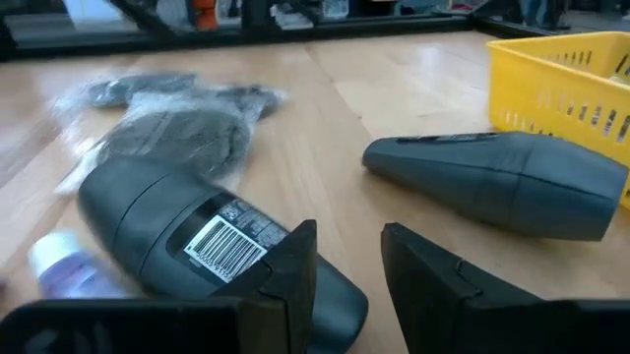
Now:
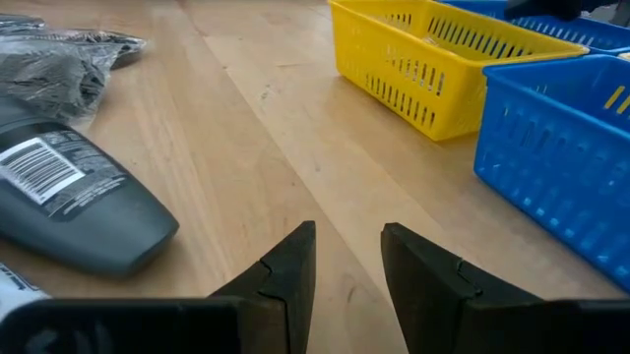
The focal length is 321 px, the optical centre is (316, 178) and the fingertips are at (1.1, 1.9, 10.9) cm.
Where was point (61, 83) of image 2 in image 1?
[214, 142]
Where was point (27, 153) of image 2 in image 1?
[214, 235]
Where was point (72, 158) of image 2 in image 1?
[252, 234]
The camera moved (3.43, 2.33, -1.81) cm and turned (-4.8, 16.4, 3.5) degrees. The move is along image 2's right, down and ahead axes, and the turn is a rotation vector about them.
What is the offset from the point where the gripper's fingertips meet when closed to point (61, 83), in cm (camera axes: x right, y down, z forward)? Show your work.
Match in image 1: (214, 142)
Lens distortion: small
Corrected for the turn = (214, 142) rotated by (4.8, -16.4, -3.5) degrees = (93, 117)
Parallax in y = 117 - 83 = 34 px
Pixels from centre = 117 - 178 = -61 px
Depth = (focal length * move down - pixels from centre * move ahead) / parallax = (321 * 2.33 - (-61) * (-1.81)) / 34 = (747.93 - 110.41) / 34 = 637.52 / 34 = 18.8 cm
Right of the camera ~ -15.1 cm
Down from the camera ~ -5.6 cm
Offset = (right, down, depth) - fingertips = (-15.1, -5.6, 18.8) - (1.1, 1.9, 10.9) = (-16.2, -7.5, 7.9) cm
Between the fingers? no
